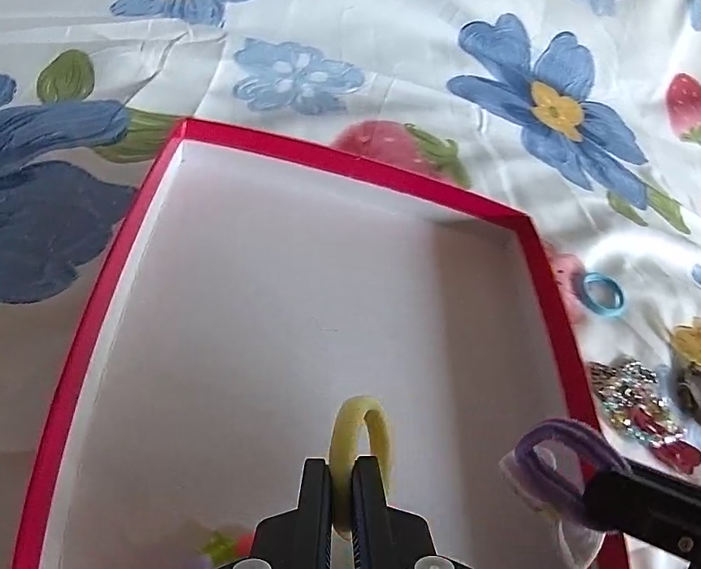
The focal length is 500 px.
**Point 556,228 or point 436,339: which one is nearer the camera?
a. point 436,339 b. point 556,228**
a

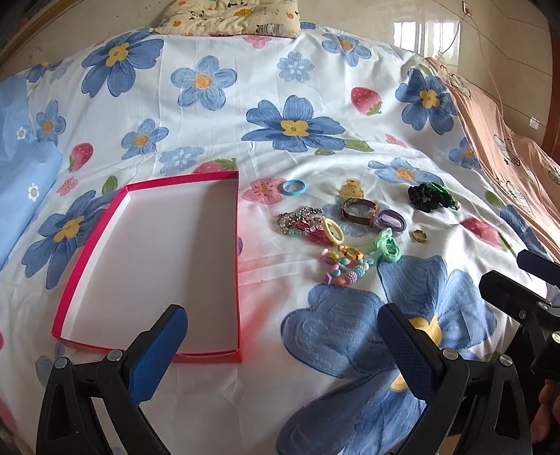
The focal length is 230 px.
**Point 476,301 or point 112,92: which one is nearer the camera?
a. point 476,301 b. point 112,92**
a

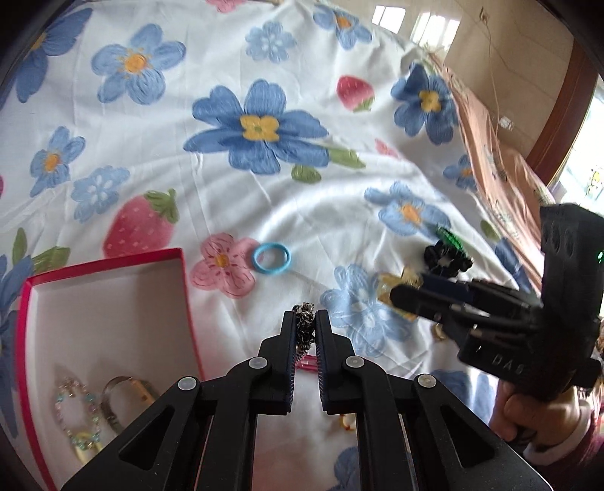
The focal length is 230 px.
**Point 184,365 or point 301,311: which one is nearer the camera?
a. point 184,365 b. point 301,311**
b

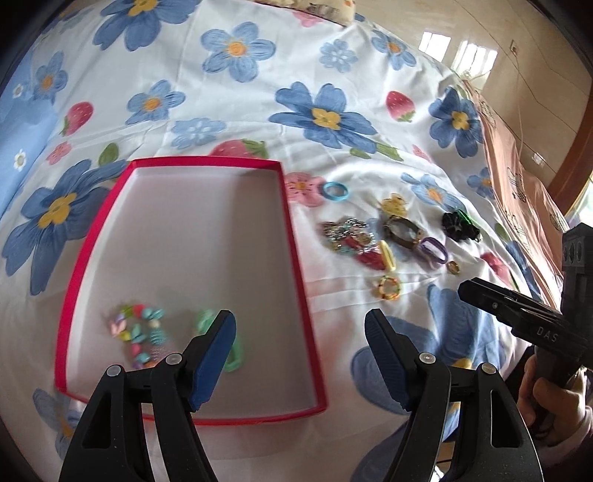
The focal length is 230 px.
**Point 139,132 or point 398,111: which one is nearer the camera?
a. point 139,132 b. point 398,111**
a

